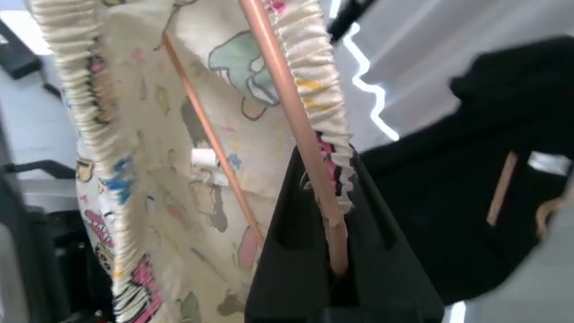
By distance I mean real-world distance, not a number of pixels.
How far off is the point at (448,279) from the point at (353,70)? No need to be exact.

131 cm

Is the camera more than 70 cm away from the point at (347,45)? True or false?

true

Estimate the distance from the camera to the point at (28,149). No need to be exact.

100 cm

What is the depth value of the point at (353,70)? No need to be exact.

157 cm

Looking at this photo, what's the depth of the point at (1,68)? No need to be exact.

103 cm

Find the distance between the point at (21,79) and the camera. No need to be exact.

104 cm

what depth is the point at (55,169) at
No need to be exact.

82 cm

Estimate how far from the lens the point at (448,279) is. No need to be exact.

40 cm

